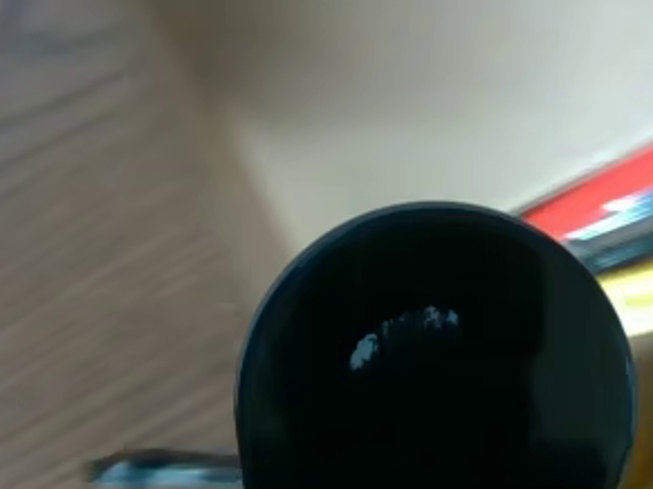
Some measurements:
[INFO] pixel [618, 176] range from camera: 27.6 centimetres.
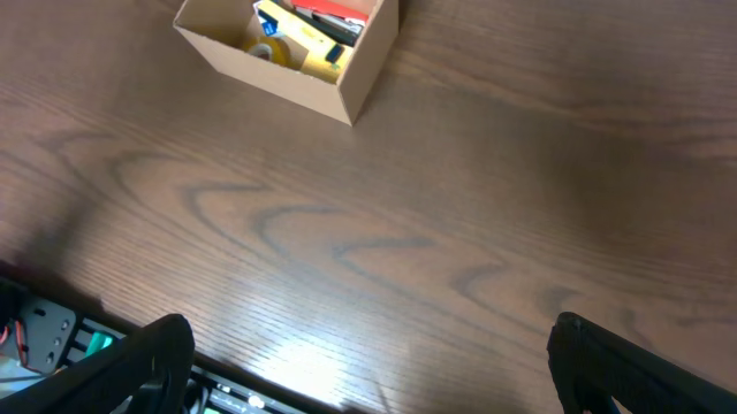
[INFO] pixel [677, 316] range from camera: 37.6 centimetres.
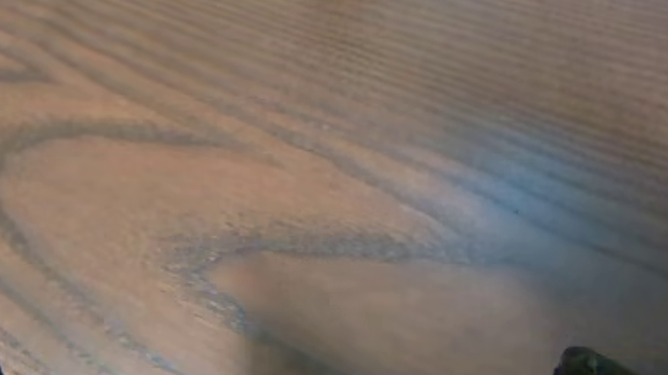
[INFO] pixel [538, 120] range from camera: 21.7 centimetres.
